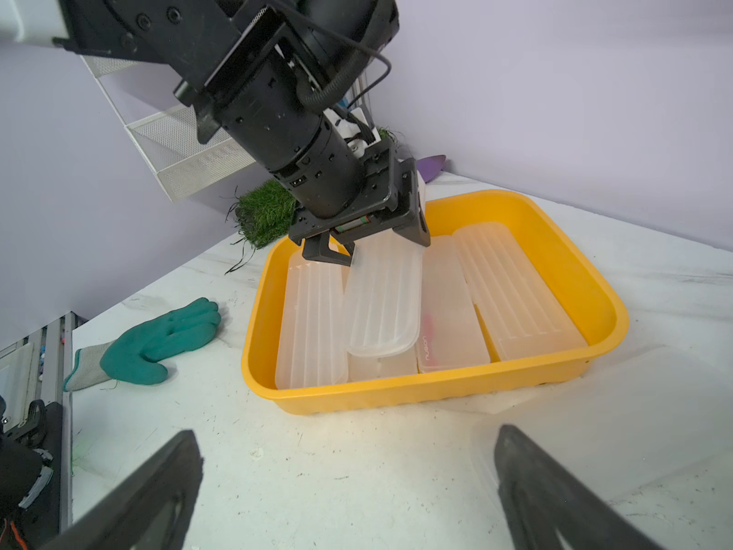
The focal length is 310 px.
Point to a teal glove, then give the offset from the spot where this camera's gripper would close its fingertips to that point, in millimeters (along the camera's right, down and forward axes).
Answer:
[155,342], offset (-292, 40, 319)

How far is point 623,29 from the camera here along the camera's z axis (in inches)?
14.97

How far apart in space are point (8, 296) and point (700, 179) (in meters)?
1.008

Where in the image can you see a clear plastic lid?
(621,420)

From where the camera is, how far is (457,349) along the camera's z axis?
33.2 centimetres

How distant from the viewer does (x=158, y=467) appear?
75mm

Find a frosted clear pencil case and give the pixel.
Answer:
(383,304)

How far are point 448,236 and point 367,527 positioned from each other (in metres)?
0.333

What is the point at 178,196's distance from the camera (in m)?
0.454

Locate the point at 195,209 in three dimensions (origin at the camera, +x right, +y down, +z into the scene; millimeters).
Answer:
(-348, -124, 597)

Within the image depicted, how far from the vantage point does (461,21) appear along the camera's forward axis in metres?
0.506

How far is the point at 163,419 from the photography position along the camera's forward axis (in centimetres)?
35.3

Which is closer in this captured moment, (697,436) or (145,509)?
(145,509)

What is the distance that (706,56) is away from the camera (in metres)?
0.348

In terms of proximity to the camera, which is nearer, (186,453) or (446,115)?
(186,453)

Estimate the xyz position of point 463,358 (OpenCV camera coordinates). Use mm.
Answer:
(97, 79, 324)

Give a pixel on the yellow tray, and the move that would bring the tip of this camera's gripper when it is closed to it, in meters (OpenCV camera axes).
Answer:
(432, 396), offset (0.070, 0.061, 0.212)

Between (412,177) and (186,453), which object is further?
(412,177)

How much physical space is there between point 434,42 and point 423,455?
0.609 metres

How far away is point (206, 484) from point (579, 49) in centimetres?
64.9

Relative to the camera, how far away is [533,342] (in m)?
0.328
